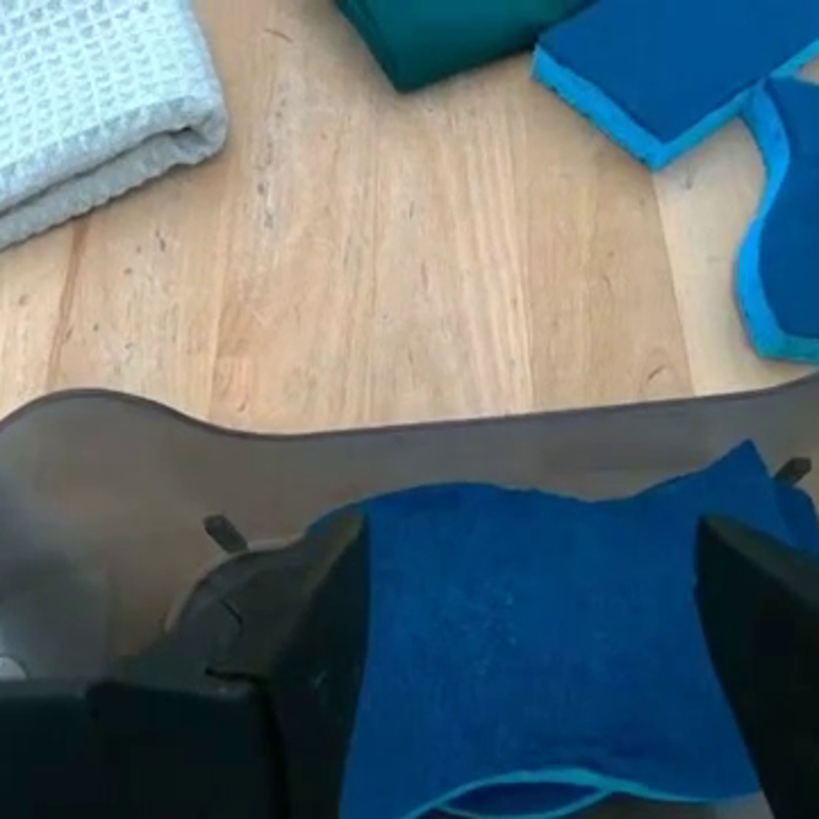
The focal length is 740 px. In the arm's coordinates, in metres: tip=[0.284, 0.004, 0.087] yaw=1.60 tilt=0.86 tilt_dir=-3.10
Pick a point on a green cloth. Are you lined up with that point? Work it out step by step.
Green cloth: at (433, 37)
Spot straight below the gripper: (525, 607)
Gap right in the image ≈ -0.024 m
Gap up in the image ≈ 0.203 m
Image right, in the arm's axes = (cos(yaw), sin(yaw)) = (cos(1.60), sin(1.60)) = (-0.029, 1.000)
Image up, in the arm's axes = (-sin(yaw), cos(yaw)) = (-1.000, -0.029)
Move = gap right · image right + gap up · image up = -0.024 · (-0.029, 1.000) + 0.203 · (-1.000, -0.029) = (-0.202, -0.030) m
Goal = tip + move = (0.284, 0.004) + (-0.202, -0.030) = (0.082, -0.026) m
Length of the move = √((-0.202)² + (-0.030)²) = 0.204 m
Lined up (within 0.02 m)? 0.204 ≥ 0.02, so no
